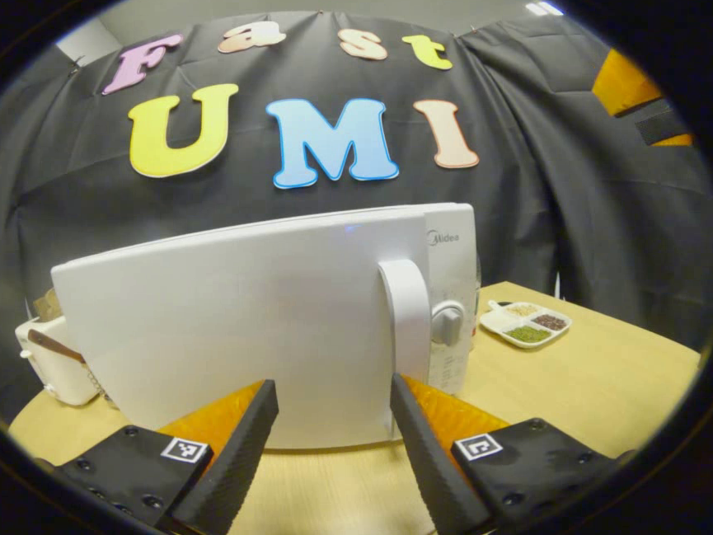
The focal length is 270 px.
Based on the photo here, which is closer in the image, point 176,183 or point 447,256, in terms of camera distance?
point 447,256

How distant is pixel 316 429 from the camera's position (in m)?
0.204

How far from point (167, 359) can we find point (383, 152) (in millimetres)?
758

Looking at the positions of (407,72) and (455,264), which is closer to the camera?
(455,264)

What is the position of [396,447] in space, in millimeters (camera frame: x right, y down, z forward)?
(51, 226, 227)

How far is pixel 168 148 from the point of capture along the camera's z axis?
1.646 feet

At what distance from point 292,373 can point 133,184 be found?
0.697 metres

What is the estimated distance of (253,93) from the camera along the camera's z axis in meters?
0.568

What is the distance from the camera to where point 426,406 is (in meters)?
0.110

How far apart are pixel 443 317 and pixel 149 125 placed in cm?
86.5

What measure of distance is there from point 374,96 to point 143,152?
740 millimetres

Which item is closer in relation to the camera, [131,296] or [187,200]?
[131,296]

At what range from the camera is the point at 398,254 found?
6.93 inches

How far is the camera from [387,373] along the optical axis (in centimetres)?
19.2

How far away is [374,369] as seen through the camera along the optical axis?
0.626 ft

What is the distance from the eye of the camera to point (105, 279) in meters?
0.144

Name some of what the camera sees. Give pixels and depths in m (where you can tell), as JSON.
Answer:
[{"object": "small divided dish", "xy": [527, 326], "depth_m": 0.427}, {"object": "desk", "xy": [595, 375]}, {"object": "microwave oven", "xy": [265, 326], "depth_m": 0.173}, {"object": "white toaster", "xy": [52, 363]}, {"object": "round knob", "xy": [447, 323], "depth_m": 0.234}]

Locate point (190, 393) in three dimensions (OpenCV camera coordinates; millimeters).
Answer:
(-143, 130, 175)
